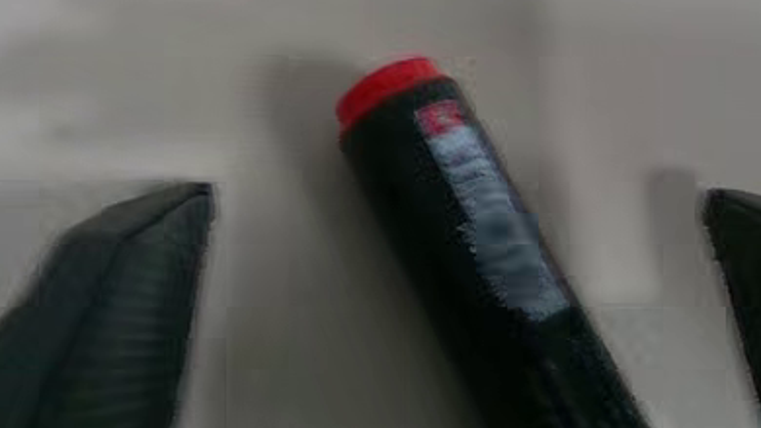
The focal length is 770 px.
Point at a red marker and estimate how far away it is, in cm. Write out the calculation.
Position in the image: (520, 307)
Edge pixels: (473, 396), (594, 328)
Size in the image = √((594 - 473)² + (396 - 328)²) = 139 px
Physical size ≈ 1.7 cm
Distance = focal length × physical size / size in the image = 770 × 1.7 / 139 = 9.4 cm
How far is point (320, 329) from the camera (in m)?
0.101
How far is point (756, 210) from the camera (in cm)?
9.1
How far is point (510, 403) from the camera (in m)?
0.091
